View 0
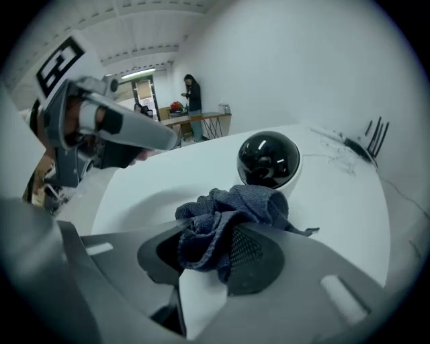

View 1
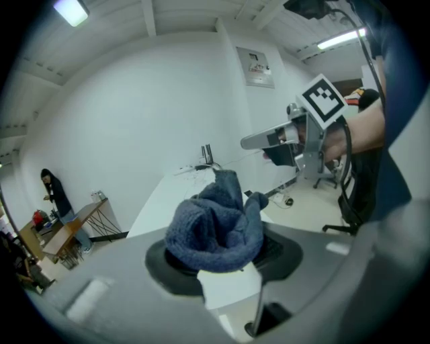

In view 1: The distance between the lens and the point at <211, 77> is 93.7 cm.
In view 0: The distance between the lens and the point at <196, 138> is 241.2 cm.
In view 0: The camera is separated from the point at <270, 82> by 68.5 cm.
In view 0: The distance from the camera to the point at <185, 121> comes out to 118.8 cm.
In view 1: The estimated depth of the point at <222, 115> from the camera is 111.4 cm.
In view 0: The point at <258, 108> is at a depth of 92.4 cm.
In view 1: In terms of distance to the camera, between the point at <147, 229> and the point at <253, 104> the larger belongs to the point at <253, 104>.
